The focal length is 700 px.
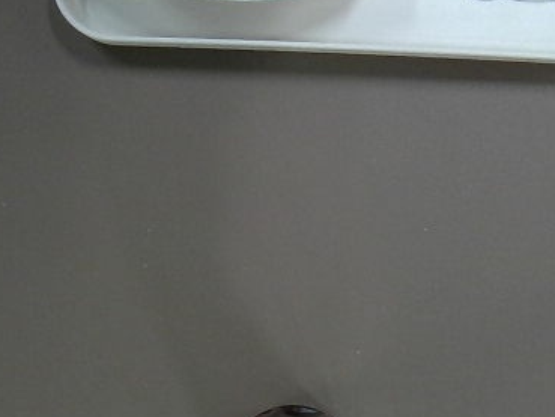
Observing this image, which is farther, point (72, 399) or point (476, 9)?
point (476, 9)

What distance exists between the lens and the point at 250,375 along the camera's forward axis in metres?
0.344

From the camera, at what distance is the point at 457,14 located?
14.70 inches

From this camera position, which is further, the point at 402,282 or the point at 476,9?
the point at 476,9

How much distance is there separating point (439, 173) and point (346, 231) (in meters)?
0.057

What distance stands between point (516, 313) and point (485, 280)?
2.3 cm

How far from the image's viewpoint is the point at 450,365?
0.344 m

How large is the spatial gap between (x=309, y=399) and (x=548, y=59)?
0.211 meters

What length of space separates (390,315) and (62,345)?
0.546 feet

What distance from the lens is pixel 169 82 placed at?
370mm

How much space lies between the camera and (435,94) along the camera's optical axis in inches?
14.48

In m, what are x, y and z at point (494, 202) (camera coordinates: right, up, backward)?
(0.111, 0.003, -0.358)

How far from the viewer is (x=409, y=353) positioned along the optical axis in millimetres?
345

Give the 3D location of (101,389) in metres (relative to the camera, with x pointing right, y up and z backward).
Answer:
(-0.088, -0.091, -0.343)

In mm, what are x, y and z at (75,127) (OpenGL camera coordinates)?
(-105, 42, -366)

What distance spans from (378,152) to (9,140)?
19.2 cm

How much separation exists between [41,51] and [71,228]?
96 millimetres

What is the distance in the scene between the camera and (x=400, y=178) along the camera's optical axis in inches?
14.19

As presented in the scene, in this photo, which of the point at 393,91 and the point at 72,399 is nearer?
the point at 72,399

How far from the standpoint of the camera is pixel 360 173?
1.184 ft

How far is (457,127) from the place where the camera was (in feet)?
1.196
